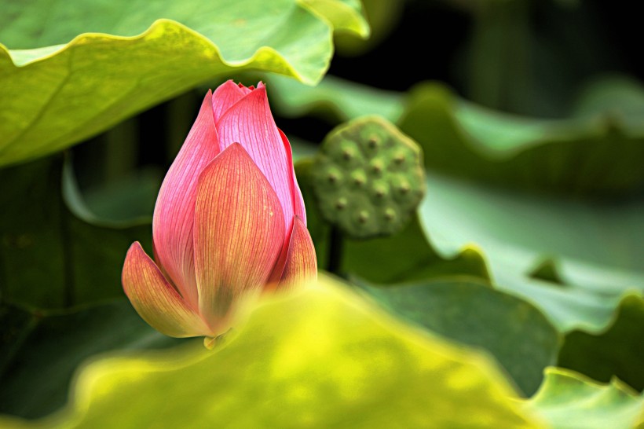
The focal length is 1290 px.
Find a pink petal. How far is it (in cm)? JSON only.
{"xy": [184, 204], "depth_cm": 60.8}
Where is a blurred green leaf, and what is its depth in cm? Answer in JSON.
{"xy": [478, 323], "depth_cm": 83.9}
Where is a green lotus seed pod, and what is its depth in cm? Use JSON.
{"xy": [367, 177], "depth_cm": 84.5}
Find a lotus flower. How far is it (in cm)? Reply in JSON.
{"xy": [223, 220], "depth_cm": 59.6}
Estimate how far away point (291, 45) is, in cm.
76.7
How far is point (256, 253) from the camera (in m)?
0.60
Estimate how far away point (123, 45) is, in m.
0.69
